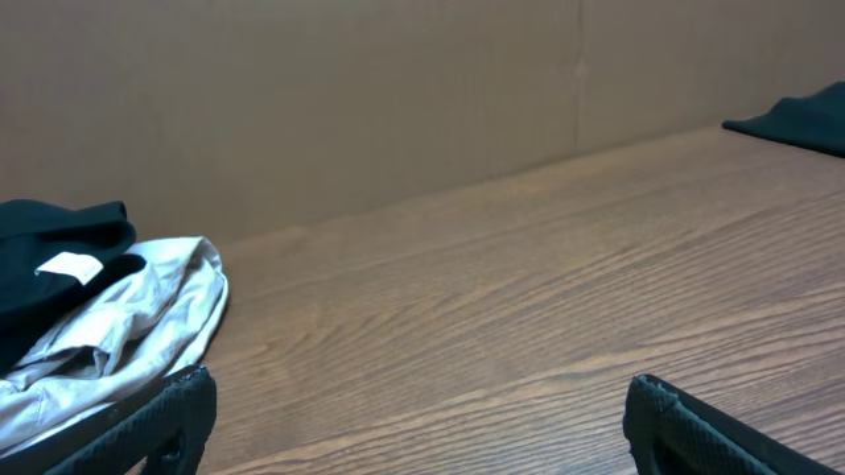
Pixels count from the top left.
**Question:** For alignment with the small white rectangular tag seen at x=81, y=265, what lateral step should the arm take?
**Answer:** 0.264 metres to the left

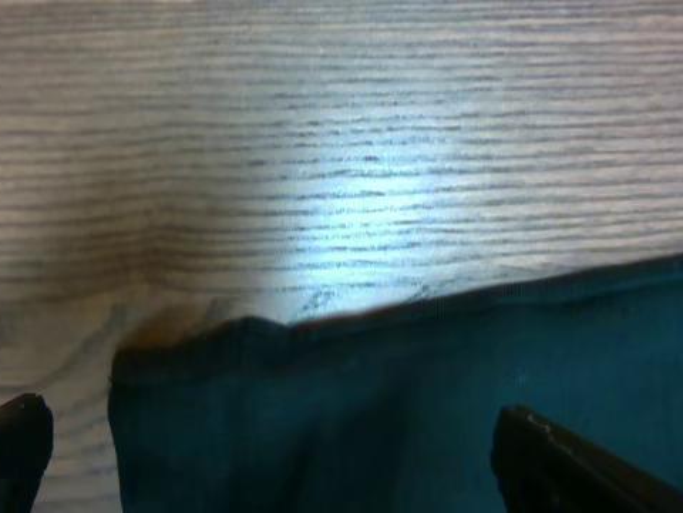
**Question:** For alignment with the garment seen at x=320, y=415, what lateral step should the arm take?
**Answer:** 0.015 metres to the right

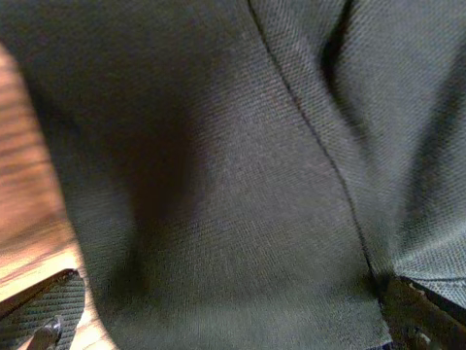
**Question:** For alignment with the garment seen at x=297, y=141, what lateral step should the arm take?
**Answer:** 0.020 metres to the right

